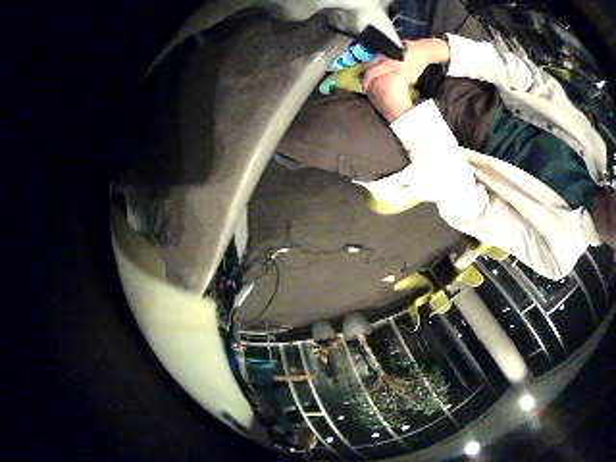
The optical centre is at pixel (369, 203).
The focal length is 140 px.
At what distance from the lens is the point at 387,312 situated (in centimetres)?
302.5

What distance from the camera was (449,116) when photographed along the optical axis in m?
0.285

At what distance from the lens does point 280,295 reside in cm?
131.7

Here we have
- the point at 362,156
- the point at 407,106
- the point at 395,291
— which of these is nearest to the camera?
the point at 407,106

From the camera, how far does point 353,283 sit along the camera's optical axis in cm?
165.7

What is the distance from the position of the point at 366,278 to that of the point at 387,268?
297 millimetres

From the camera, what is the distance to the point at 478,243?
191.4 centimetres

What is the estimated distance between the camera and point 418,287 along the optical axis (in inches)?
90.33

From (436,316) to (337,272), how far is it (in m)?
4.215

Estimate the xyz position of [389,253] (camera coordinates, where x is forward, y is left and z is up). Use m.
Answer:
(1.553, -0.223, -0.554)

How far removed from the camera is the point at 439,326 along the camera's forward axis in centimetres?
326.7

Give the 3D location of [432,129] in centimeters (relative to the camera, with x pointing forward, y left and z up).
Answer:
(22.3, -10.8, 12.8)

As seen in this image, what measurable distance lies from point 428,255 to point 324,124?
221.3cm

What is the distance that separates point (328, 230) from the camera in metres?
1.067

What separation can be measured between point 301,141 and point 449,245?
253.3 cm

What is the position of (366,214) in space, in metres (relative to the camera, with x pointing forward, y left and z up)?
(1.125, 0.024, -0.087)

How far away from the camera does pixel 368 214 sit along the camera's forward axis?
113.4 centimetres

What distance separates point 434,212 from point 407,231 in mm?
358

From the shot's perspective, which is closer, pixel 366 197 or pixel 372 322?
pixel 366 197

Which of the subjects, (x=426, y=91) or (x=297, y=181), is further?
(x=297, y=181)

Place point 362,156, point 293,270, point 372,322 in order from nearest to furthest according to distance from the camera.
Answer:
1. point 362,156
2. point 293,270
3. point 372,322

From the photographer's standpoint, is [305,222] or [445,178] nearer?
[445,178]

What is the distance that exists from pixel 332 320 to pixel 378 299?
40.75 inches
